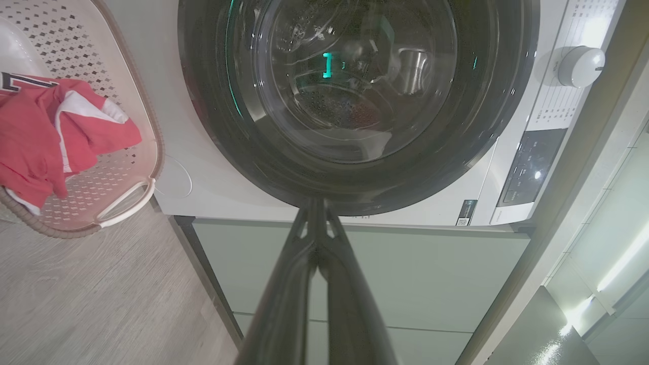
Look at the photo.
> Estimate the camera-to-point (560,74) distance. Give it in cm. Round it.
36
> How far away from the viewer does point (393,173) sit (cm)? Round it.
45
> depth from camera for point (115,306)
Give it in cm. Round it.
52
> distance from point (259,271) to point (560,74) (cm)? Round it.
78
